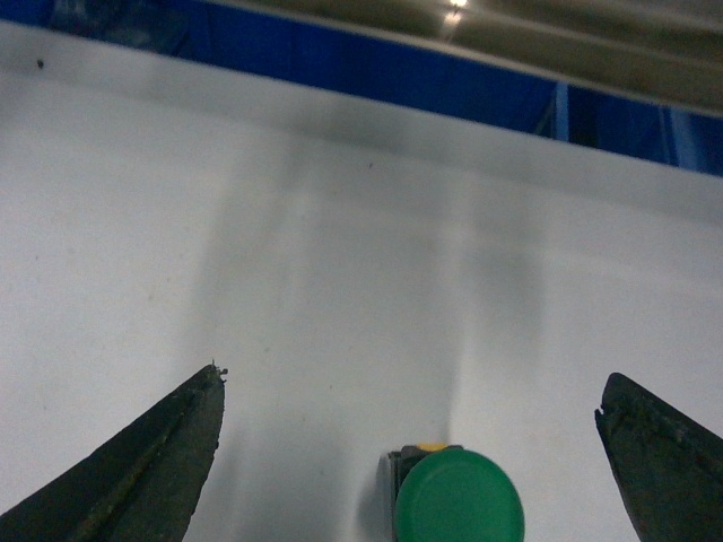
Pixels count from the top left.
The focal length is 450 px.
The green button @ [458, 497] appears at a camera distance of five inches.
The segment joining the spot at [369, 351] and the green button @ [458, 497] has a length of five inches.
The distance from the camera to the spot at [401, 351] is nine inches.
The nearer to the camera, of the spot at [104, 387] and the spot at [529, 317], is the spot at [104, 387].
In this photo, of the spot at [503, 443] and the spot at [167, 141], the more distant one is the spot at [167, 141].
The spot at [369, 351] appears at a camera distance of nine inches.
